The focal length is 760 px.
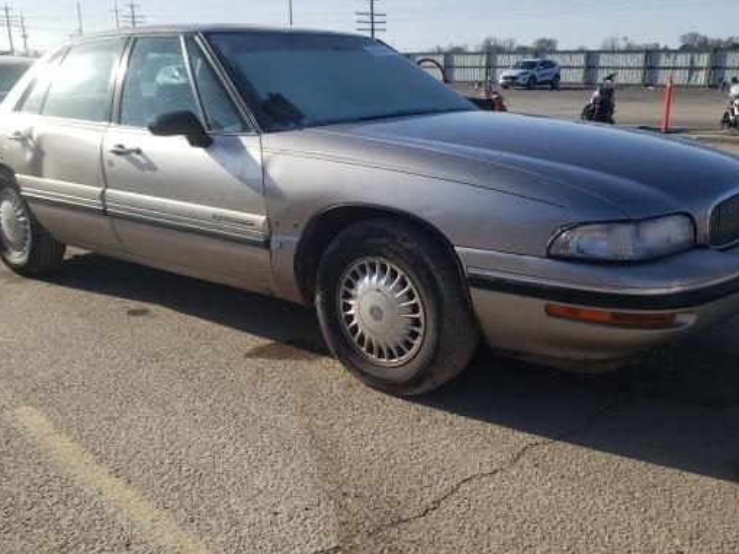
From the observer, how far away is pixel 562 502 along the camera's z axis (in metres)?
2.57

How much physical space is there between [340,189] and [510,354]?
997mm

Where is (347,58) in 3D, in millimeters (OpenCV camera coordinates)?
(-125, -1250, 4327)

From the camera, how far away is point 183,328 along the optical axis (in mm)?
4300

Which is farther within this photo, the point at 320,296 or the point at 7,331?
the point at 7,331

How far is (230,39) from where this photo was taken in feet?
13.1

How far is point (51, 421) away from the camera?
318 centimetres

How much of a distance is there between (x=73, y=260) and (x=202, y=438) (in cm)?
344

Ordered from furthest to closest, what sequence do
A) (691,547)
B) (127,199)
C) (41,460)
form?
(127,199) → (41,460) → (691,547)

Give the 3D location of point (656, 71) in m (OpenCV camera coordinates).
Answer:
(17.10, -12.22, 45.18)

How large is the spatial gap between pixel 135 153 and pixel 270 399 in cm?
163

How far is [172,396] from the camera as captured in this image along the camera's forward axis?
135 inches

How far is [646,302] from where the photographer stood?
265cm

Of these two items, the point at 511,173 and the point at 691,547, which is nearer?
the point at 691,547

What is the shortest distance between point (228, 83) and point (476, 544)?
2.50 meters

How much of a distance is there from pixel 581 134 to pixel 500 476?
5.69 feet

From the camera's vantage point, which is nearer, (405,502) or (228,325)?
(405,502)

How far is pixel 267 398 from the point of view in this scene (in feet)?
11.1

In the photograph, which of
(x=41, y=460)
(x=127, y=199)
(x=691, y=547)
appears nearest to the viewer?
(x=691, y=547)

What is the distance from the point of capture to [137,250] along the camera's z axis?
4.34 meters

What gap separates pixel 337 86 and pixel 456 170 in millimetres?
1329

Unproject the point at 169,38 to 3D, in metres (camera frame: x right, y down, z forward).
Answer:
(-1.10, -1.31, 4.15)

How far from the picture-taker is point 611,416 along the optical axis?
317cm
